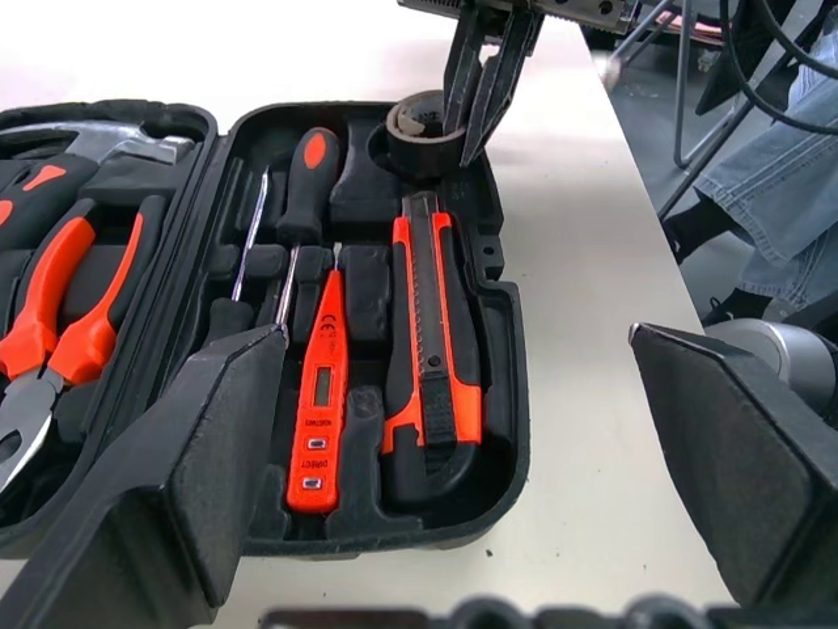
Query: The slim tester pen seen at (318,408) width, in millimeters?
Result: Around 17 millimeters, I'd say.
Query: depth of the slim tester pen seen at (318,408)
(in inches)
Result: Around 8 inches.
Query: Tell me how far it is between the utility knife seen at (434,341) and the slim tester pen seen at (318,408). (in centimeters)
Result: Around 5 centimeters.
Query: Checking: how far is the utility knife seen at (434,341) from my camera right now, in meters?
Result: Depth: 0.21 meters.
